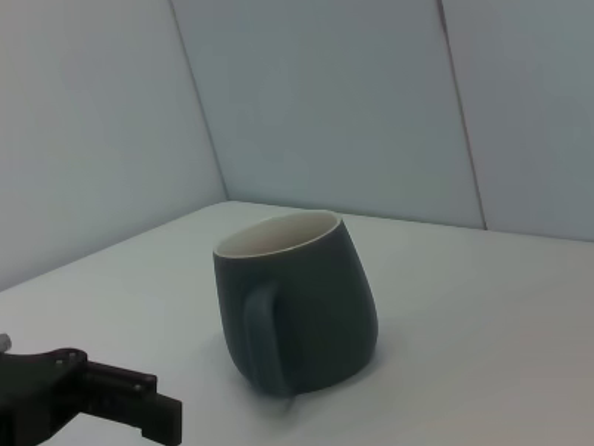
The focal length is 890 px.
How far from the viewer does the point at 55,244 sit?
3.028ft

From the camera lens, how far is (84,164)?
3.056 feet

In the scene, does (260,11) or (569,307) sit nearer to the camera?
(569,307)

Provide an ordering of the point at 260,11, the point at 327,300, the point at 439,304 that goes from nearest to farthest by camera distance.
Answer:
1. the point at 327,300
2. the point at 439,304
3. the point at 260,11

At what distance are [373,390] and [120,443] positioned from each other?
0.146 metres

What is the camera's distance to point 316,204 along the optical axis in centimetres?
88.4

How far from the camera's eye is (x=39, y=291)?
33.32 inches

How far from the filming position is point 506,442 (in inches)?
16.60

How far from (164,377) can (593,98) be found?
12.92 inches

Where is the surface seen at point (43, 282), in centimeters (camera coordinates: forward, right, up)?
(87.1, -24.9, -5.9)

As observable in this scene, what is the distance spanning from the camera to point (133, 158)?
96.2 cm

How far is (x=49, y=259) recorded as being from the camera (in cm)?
92.0

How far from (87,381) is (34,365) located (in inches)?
1.01

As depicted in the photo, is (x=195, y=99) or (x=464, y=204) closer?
(x=464, y=204)

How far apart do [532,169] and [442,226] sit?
4.57 inches

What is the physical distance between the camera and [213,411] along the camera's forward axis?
520 millimetres

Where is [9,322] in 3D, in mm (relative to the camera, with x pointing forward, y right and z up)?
(775, -251, -87)

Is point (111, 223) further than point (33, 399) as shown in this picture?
Yes

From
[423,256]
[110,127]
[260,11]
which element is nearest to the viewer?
[423,256]

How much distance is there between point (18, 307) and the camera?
0.808m

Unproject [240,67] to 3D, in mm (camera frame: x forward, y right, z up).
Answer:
(897, -57, 158)

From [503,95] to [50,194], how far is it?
19.17 inches

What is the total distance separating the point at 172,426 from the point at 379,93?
40.8 centimetres
